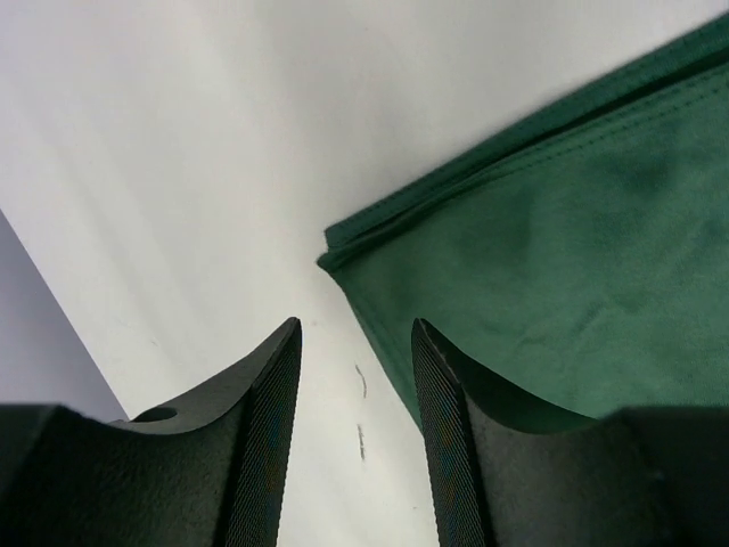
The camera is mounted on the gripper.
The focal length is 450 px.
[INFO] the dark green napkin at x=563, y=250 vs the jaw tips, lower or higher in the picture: higher
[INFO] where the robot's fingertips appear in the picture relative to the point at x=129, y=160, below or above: below
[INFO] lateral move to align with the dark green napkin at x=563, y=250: right: 0.07 metres
